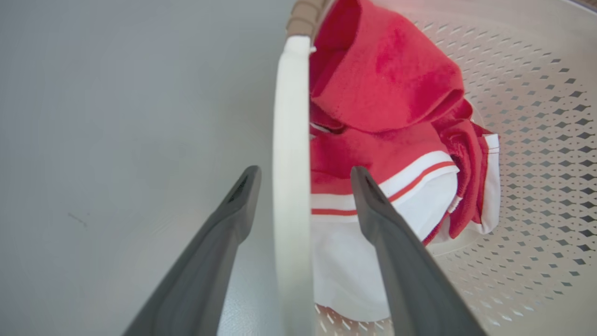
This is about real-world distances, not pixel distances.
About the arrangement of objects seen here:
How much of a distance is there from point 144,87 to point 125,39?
0.076 metres

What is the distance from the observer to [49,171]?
25.3cm

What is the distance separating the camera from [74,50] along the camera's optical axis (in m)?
0.268

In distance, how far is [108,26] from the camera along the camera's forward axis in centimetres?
28.0

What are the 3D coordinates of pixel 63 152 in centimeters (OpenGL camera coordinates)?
(-27.9, 1.0, -25.8)

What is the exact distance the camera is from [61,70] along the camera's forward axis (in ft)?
0.863

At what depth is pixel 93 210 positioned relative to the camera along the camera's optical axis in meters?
0.253

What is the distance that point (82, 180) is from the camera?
0.259 metres

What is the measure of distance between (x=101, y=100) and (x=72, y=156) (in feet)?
0.247

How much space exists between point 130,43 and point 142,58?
0.109 ft

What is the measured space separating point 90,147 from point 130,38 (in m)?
0.147

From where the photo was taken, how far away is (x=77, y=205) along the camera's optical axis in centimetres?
25.3

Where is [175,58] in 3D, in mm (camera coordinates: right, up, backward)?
(-146, 123, -269)

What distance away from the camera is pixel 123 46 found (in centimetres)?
28.3

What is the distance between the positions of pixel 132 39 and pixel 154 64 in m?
0.057

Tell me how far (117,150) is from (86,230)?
9.5 cm

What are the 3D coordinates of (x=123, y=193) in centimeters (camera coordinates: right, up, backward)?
(-20.2, -3.8, -25.9)

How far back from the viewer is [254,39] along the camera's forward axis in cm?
25.0
